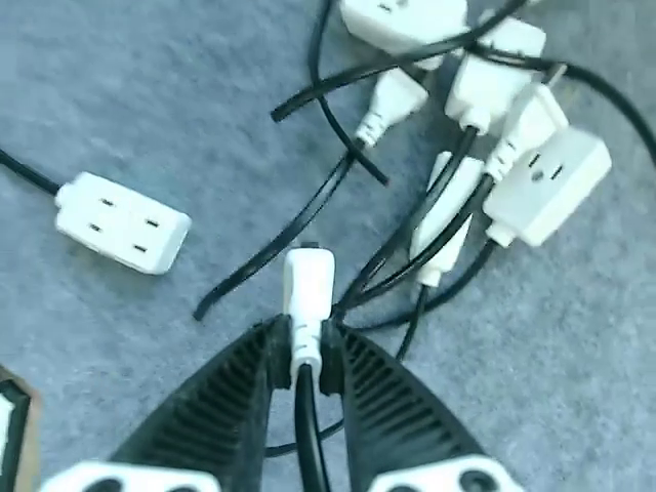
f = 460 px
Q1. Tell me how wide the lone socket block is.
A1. Approximately 1.2 inches

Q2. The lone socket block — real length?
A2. Approximately 2.3 inches

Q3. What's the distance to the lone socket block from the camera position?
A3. Approximately 8.0 inches

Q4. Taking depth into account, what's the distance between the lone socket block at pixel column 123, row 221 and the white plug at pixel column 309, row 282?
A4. Approximately 4.4 inches

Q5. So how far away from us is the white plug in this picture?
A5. Approximately 5.3 inches

